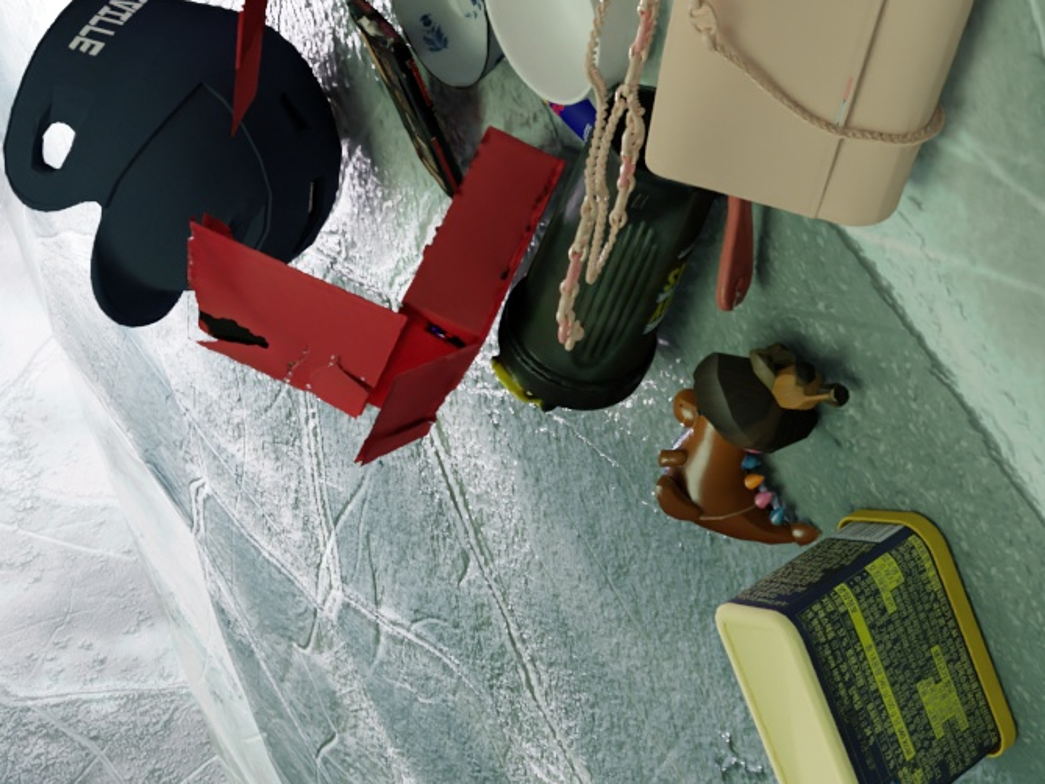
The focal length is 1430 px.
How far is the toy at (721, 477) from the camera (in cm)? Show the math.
Opposite edges: (674, 397), (806, 545)
Real size parallel to the image plane ≈ 11.3 cm
Size in the image = sqrt((806 - 674)^2 + (545 - 397)^2) = 198 px
Depth = focal length * real size / size in the image = 1430 * 11.3 / 198 = 81.6 cm
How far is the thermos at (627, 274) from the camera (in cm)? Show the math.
Opposite edges: (642, 158), (528, 401)
Real size parallel to the image plane ≈ 15.1 cm
Size in the image = sqrt((642 - 528)^2 + (401 - 158)^2) = 268 px
Depth = focal length * real size / size in the image = 1430 * 15.1 / 268 = 80.6 cm
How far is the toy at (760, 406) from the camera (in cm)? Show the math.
Opposite edges: (694, 400), (848, 399)
Real size parallel to the image plane ≈ 8.1 cm
Size in the image = sqrt((848 - 694)^2 + (400 - 399)^2) = 154 px
Depth = focal length * real size / size in the image = 1430 * 8.1 / 154 = 75.2 cm
